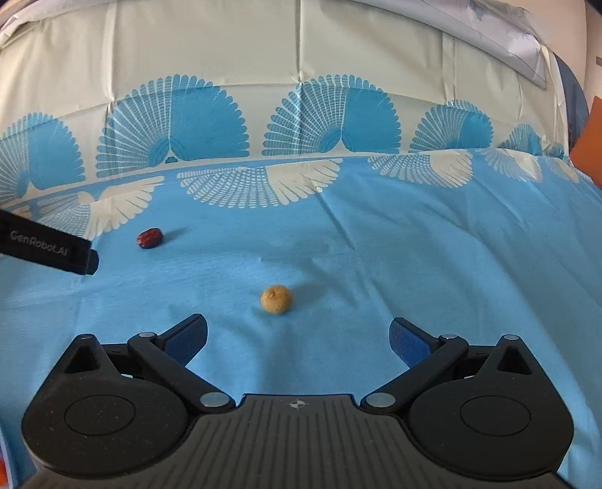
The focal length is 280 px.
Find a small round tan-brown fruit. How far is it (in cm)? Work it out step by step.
Position in the image: (277, 298)
Edge pixels: (260, 299), (292, 299)
Apparent size = 292 - 260 = 32 px
Actual size ≈ 2.7 cm
Depth = focal length · actual size / apparent size = 280 · 2.7 / 32 = 23.6 cm
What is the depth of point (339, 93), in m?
0.435
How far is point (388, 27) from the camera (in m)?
0.388
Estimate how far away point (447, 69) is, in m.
0.450
